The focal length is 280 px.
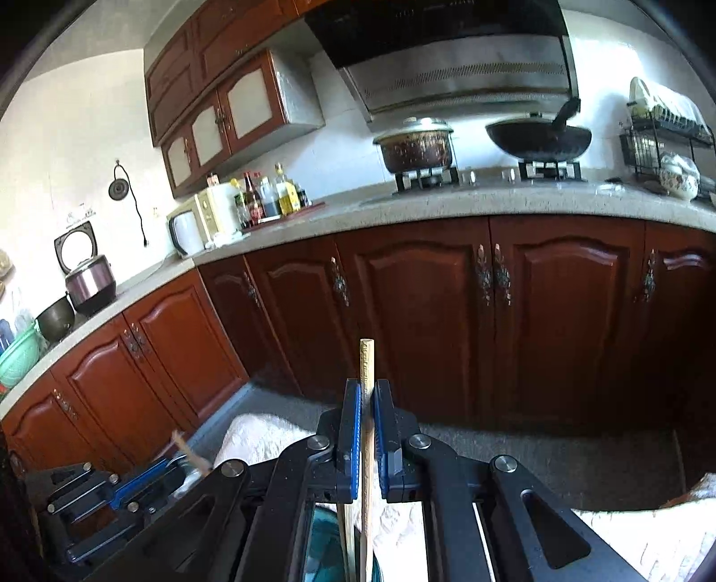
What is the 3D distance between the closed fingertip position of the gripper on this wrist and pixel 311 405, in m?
1.179

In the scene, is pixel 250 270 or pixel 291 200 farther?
pixel 291 200

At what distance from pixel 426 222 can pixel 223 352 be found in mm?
1143

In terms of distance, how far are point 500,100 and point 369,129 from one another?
22.73 inches

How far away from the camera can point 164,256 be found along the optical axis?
1.382 meters

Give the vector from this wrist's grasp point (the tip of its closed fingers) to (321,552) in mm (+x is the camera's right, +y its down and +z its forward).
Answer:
(-35, 170, 48)

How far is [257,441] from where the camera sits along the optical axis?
36.7cm

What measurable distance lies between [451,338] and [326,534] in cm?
62.4

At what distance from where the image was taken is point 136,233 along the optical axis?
1199mm

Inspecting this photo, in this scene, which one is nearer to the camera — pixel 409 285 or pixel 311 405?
pixel 409 285

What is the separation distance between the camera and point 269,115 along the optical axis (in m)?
0.866

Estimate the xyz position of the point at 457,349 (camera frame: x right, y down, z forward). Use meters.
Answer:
(0.269, 0.087, 0.732)

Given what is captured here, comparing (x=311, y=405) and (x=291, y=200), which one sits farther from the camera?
(x=311, y=405)

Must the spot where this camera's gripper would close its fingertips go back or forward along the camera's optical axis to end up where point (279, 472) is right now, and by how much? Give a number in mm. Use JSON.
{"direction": "back", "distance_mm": 64}

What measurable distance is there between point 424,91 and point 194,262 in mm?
1215

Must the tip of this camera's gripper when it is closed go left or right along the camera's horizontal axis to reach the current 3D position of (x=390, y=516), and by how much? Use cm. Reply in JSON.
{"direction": "right", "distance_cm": 3.1}

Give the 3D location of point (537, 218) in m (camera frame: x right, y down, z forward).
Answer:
(0.374, -0.211, 0.469)

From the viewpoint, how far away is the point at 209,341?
1.191 meters

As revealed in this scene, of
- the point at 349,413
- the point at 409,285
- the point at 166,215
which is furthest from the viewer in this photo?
the point at 166,215

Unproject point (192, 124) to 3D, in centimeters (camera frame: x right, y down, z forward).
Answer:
(-92.5, -106.7, 102.6)

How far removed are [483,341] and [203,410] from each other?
127.5cm

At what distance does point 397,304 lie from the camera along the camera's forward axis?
74.8 cm

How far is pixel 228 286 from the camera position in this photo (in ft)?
3.461

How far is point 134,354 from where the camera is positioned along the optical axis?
857mm

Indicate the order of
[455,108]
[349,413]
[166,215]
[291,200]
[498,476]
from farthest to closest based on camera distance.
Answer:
[166,215] → [291,200] → [455,108] → [349,413] → [498,476]

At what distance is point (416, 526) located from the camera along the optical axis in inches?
8.64

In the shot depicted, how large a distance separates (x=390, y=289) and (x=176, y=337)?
0.966 m
